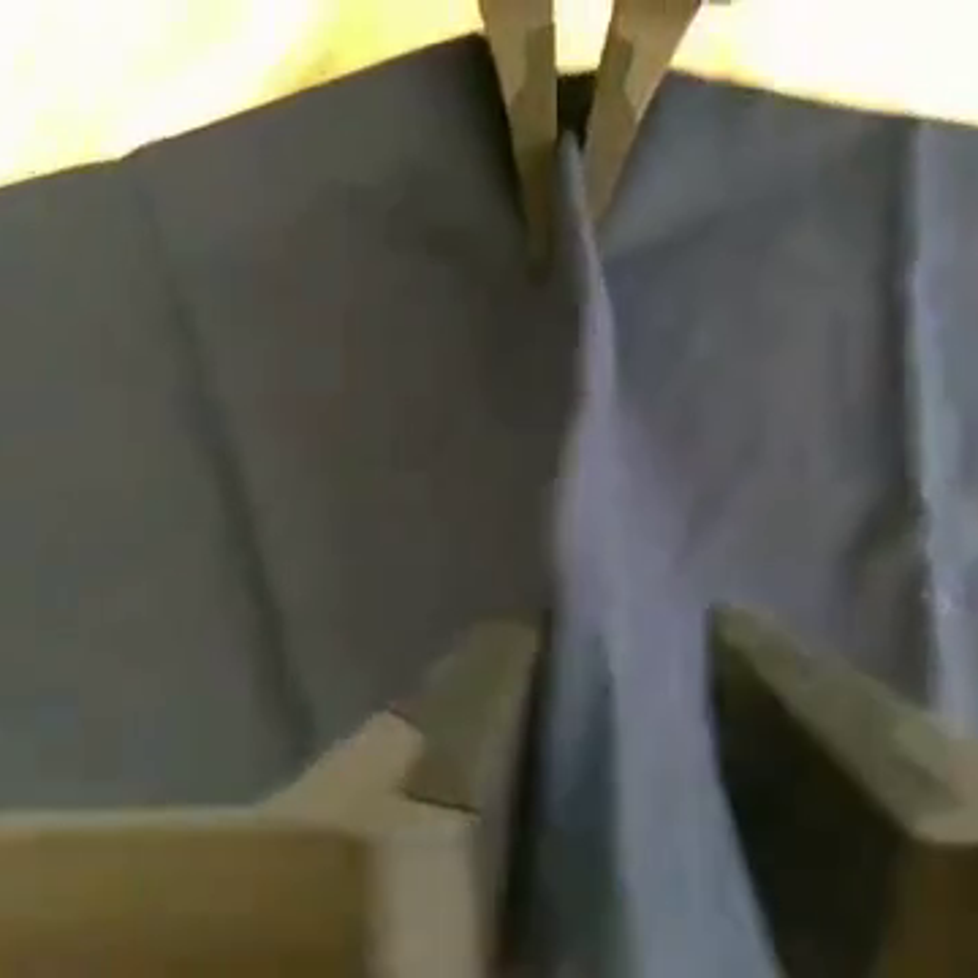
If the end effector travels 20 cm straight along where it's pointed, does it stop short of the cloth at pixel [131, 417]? nope
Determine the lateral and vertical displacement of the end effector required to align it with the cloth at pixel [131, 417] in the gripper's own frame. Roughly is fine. left 10 cm / up 1 cm
